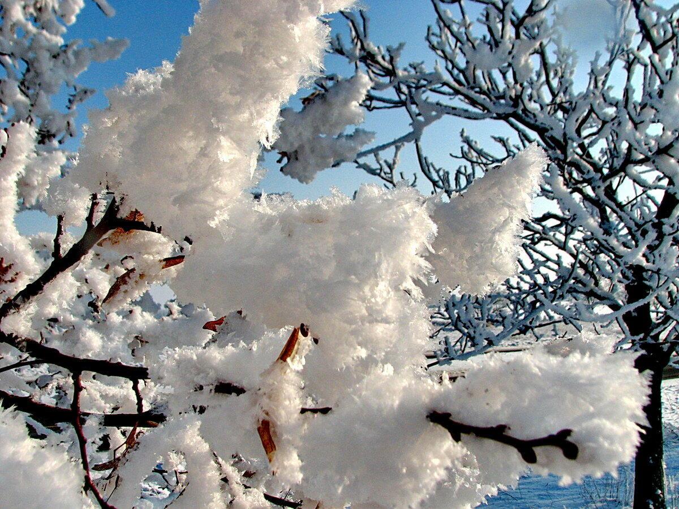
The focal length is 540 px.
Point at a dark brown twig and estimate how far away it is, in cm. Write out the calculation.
Pixel: (507, 438)
Edge pixels: (427, 418), (576, 451)
Apparent size = sqrt((576 - 427)^2 + (451 - 418)^2) = 153 px
True size ≈ 6.5 cm
Depth = focal length * true size / apparent size = 540 * 6.5 / 153 = 22.9 cm
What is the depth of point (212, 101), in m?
0.291
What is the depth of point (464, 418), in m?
0.239
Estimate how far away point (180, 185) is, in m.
0.293
